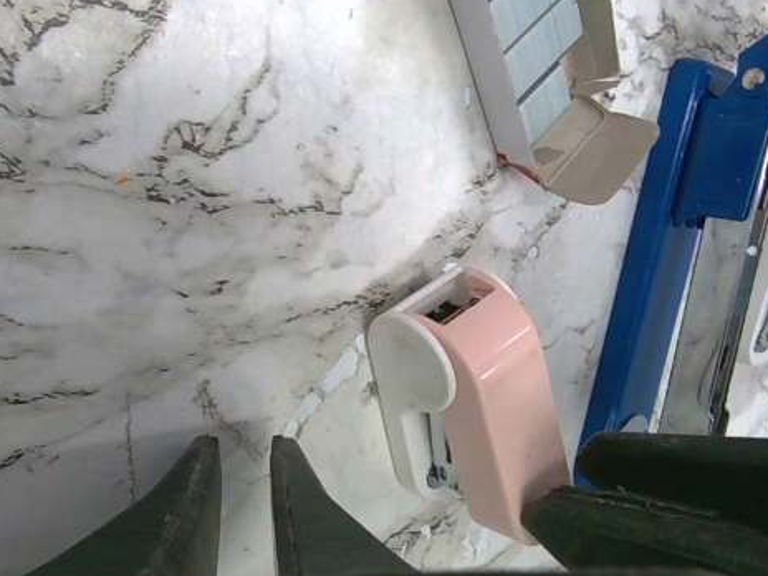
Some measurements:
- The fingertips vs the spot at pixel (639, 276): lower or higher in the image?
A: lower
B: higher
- A
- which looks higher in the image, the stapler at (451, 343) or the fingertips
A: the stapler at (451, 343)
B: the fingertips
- A
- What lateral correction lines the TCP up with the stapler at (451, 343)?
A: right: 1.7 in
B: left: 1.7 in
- A
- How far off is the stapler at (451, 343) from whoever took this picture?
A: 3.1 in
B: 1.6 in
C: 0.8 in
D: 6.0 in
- D
